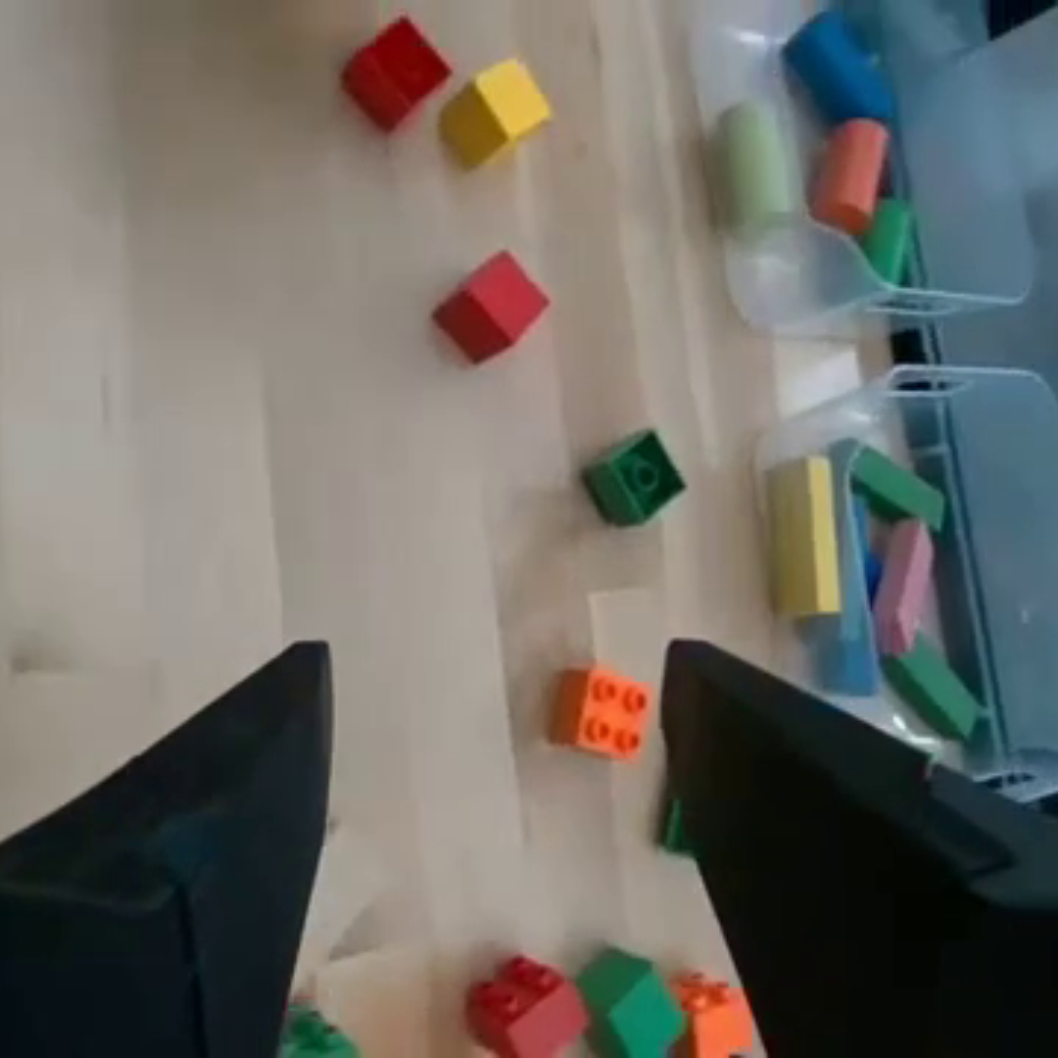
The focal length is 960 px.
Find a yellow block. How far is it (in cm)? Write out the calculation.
Pixel: (498, 113)
Endpoints: (448, 139), (532, 85)
Size in pixels = √((532 − 448)² + (139 − 85)²) = 100 px
Physical size ≈ 4.2 cm
Depth = focal length × physical size / size in pixels = 960 × 4.2 / 100 = 40.3 cm
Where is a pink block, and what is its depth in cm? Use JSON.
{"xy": [909, 545], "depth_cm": 49.4}
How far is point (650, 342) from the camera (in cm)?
46.4
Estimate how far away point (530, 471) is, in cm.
41.9
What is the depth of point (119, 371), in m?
0.34
